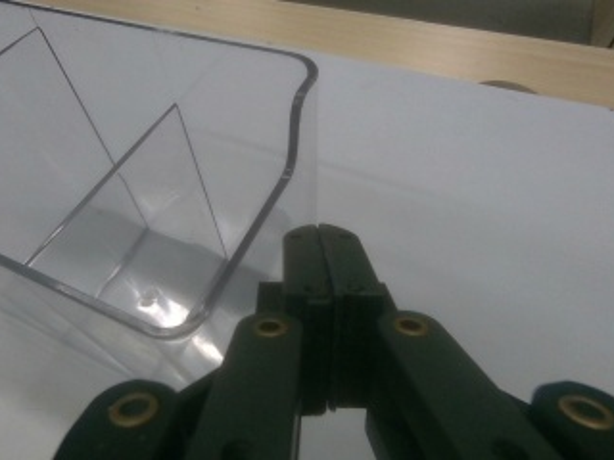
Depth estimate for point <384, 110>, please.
Depth: 23.8 centimetres.

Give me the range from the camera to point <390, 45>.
The camera is 31.7 centimetres from point <390, 45>.

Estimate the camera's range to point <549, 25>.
It's 160.0 centimetres away.

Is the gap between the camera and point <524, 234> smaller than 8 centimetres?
no

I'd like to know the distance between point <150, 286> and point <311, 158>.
9.8 centimetres or so.

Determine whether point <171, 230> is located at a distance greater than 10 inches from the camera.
no

